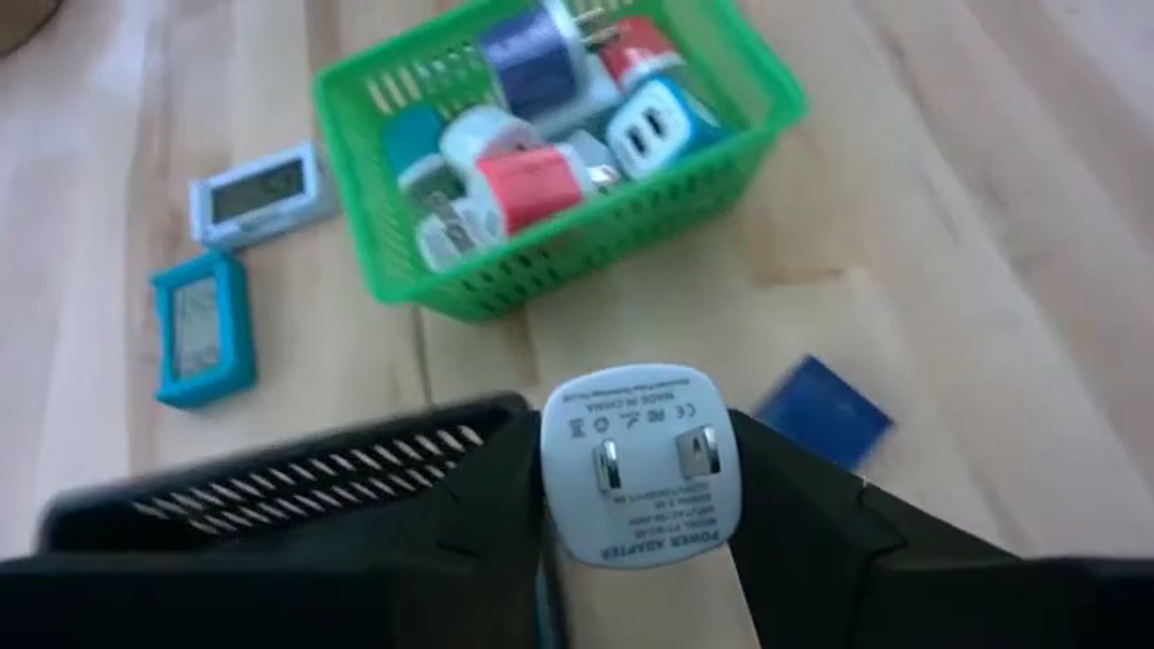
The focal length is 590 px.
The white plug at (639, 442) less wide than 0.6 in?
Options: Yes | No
No
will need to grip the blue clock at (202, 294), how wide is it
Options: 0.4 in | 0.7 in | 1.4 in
1.4 in
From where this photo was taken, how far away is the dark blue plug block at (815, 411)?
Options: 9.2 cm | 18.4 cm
18.4 cm
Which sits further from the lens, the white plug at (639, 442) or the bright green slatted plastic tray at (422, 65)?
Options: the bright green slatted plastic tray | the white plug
the bright green slatted plastic tray
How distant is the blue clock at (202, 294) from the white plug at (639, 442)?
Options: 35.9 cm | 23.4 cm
23.4 cm
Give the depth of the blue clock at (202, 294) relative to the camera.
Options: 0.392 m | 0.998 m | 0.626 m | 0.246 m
0.246 m
